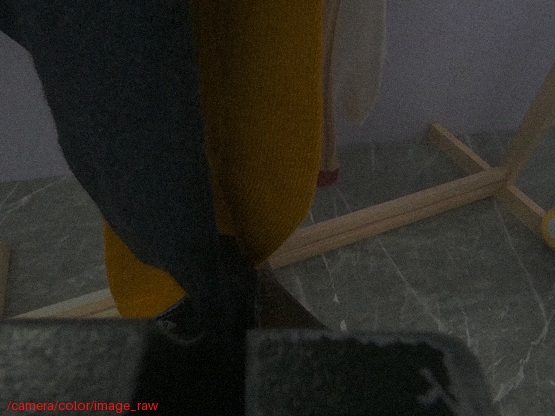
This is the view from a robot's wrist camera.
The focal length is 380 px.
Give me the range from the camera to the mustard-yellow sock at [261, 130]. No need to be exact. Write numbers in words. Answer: four inches
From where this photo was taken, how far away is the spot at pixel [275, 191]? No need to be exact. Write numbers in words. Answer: four inches
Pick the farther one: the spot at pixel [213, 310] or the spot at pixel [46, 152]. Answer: the spot at pixel [46, 152]
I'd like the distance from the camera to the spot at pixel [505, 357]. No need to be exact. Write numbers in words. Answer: fourteen inches
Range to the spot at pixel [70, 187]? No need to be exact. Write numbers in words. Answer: twenty inches
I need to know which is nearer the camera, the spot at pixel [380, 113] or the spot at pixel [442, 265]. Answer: the spot at pixel [442, 265]
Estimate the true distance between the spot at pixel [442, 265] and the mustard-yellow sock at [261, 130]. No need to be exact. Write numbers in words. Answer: fifteen inches
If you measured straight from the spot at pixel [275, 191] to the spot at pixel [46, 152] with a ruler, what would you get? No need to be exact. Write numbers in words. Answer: twenty inches
